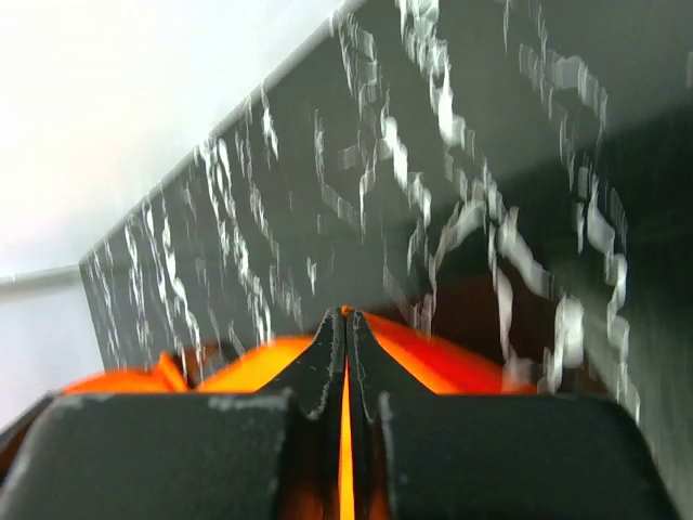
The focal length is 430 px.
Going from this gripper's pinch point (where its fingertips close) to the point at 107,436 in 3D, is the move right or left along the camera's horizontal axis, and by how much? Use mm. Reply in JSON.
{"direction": "left", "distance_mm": 17}

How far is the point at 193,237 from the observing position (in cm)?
39.4

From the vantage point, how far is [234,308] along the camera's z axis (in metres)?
0.361

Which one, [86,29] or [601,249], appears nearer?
[601,249]

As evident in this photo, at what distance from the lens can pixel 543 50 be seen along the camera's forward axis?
0.531ft

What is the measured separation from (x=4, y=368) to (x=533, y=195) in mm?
806

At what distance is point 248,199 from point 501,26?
8.22 inches

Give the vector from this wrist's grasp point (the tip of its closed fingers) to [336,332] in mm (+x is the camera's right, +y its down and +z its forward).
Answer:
(-2, 0, -29)

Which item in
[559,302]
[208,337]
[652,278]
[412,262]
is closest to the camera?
[652,278]

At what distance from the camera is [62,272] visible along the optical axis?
0.716 metres

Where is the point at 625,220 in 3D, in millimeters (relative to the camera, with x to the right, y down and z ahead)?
(99, -16, 152)

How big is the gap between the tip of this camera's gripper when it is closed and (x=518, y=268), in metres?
0.083

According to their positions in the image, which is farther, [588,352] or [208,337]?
[208,337]

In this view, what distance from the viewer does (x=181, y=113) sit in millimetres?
294

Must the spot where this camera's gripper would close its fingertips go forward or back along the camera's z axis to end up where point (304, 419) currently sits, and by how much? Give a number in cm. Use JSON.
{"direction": "back", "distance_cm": 10.8}

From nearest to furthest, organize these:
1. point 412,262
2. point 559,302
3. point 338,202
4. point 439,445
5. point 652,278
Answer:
point 439,445 → point 652,278 → point 559,302 → point 412,262 → point 338,202

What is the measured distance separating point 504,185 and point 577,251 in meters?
0.040

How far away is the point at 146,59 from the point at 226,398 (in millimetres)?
245

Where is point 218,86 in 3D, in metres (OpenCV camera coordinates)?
(-0.086, -0.115, 0.272)

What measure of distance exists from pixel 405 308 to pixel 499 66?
12.4 cm

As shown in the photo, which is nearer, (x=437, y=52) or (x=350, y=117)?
(x=437, y=52)

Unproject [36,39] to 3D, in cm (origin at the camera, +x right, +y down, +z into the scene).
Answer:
(-14.1, -10.1, 18.8)

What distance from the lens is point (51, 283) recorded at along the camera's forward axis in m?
0.708

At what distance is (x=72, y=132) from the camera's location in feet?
0.909

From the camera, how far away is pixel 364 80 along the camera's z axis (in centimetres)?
22.5

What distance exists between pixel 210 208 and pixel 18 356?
1.805 ft

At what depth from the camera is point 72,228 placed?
49.3 cm
